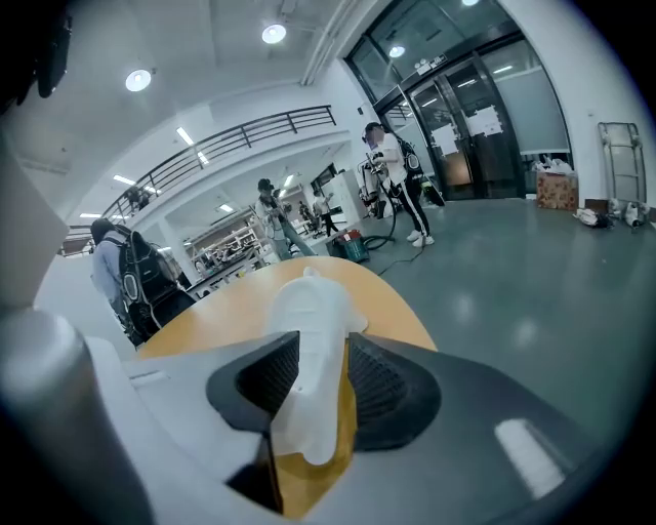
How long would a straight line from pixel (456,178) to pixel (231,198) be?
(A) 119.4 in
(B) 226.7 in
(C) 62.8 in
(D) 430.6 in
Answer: (B)
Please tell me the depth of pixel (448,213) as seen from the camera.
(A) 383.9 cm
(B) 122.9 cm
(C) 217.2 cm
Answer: (C)
